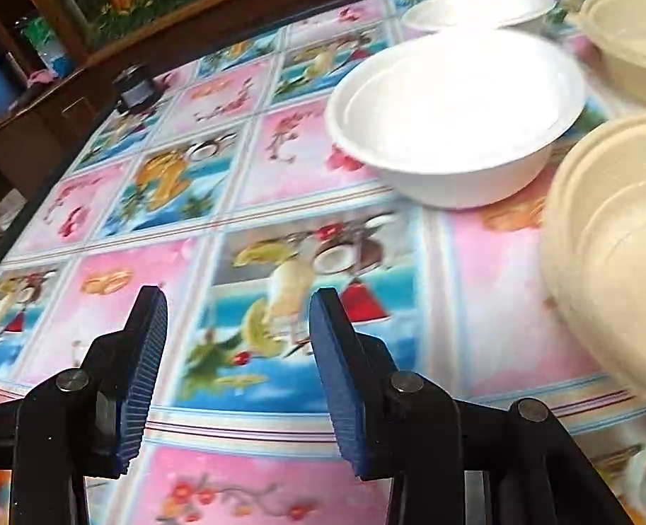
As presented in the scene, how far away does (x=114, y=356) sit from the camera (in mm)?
84

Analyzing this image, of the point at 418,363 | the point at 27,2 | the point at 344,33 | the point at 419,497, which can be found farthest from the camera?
the point at 27,2

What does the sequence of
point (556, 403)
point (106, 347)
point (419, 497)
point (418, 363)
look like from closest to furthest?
point (419, 497) → point (106, 347) → point (556, 403) → point (418, 363)

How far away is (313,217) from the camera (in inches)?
10.50

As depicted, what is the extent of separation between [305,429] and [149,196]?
0.872 ft

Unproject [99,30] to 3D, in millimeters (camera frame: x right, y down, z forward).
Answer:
(-736, -779, 1176)

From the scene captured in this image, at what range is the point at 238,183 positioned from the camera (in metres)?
0.322

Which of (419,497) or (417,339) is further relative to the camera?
(417,339)

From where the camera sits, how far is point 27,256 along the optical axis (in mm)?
372

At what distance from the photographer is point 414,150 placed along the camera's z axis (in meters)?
0.271

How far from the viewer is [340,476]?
0.528ft

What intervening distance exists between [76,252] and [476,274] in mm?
322

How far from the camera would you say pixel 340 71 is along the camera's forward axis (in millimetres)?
390

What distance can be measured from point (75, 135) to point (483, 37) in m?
1.485

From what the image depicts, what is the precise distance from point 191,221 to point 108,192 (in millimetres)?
153

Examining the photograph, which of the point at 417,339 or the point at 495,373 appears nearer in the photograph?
the point at 495,373

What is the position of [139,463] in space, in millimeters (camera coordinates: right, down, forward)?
(-84, 104, 187)

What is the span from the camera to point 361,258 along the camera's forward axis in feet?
0.765

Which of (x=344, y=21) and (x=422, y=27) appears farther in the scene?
(x=344, y=21)

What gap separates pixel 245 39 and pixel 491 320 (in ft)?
1.784

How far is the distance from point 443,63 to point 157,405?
0.269 metres

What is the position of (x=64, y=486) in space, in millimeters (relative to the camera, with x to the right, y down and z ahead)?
(-36, 35, 50)

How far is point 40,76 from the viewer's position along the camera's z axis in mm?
1206
